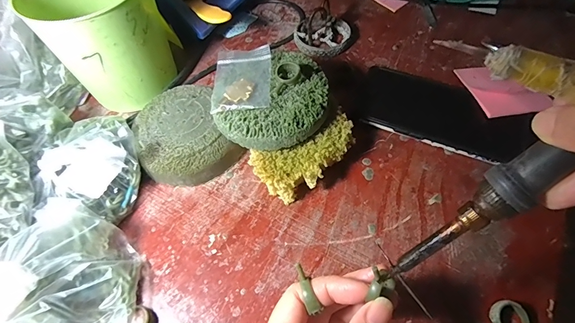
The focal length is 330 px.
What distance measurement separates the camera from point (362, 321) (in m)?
0.183

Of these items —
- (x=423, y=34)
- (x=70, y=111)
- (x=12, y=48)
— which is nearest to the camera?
(x=12, y=48)

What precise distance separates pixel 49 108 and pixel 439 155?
37.0 centimetres

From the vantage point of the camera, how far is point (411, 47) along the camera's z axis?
0.400 meters

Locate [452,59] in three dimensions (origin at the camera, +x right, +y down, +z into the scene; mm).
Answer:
(190, -118, 384)

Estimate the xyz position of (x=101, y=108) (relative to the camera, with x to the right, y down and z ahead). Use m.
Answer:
(-0.211, -0.061, 0.376)

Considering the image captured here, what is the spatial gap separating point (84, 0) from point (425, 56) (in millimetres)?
381

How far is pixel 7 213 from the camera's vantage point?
9.41 inches

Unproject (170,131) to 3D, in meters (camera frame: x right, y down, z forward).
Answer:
(-0.108, -0.028, 0.305)

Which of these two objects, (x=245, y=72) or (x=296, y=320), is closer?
(x=296, y=320)

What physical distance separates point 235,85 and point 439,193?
0.668 feet

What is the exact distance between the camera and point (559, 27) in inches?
15.74

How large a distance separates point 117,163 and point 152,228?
0.065 meters

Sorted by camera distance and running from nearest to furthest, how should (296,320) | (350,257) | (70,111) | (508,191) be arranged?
(508,191)
(296,320)
(350,257)
(70,111)

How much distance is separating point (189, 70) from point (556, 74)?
362 mm

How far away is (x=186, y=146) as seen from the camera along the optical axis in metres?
0.296

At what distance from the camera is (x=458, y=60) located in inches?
15.12

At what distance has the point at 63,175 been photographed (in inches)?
10.86

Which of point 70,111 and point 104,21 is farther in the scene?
point 70,111

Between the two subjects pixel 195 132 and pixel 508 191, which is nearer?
pixel 508 191

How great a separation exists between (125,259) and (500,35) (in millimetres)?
471

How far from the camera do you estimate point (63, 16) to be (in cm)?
33.7

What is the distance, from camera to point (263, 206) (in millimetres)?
298
